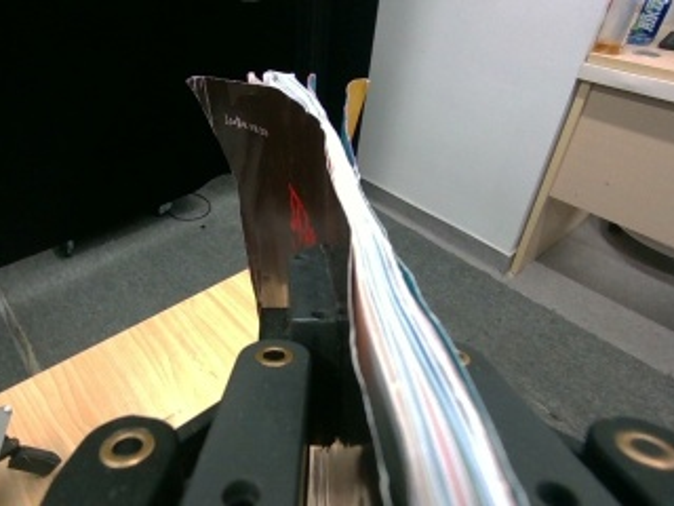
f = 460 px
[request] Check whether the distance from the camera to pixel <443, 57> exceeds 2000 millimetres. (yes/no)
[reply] No.
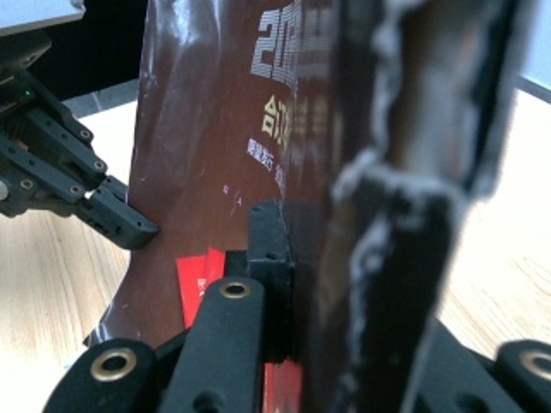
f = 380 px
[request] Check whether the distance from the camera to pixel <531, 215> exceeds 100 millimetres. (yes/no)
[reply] Yes.
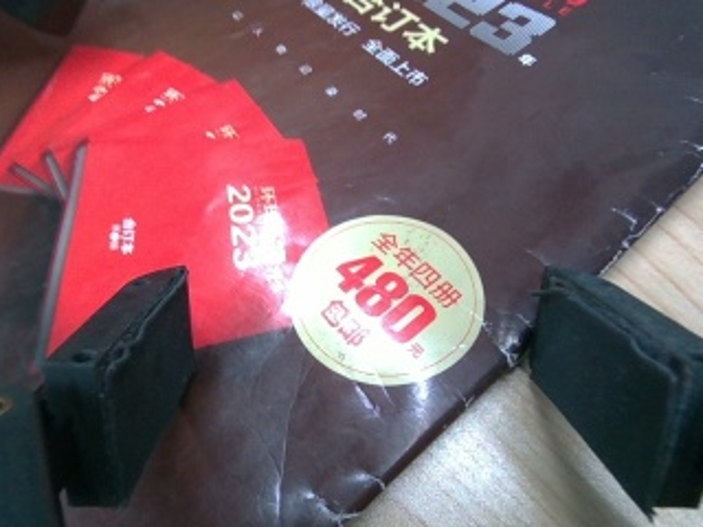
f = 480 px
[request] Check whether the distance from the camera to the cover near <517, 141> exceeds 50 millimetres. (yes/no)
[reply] Yes.
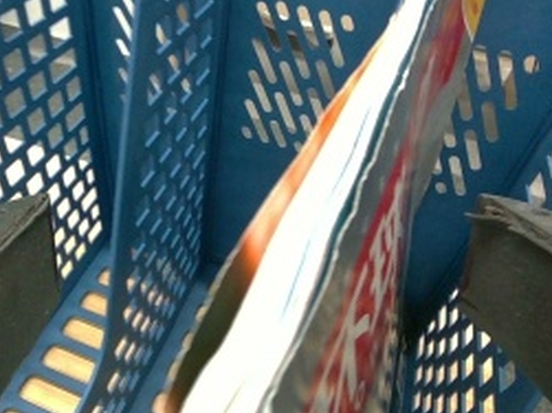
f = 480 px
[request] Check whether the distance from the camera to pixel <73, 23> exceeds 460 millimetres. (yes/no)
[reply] No.
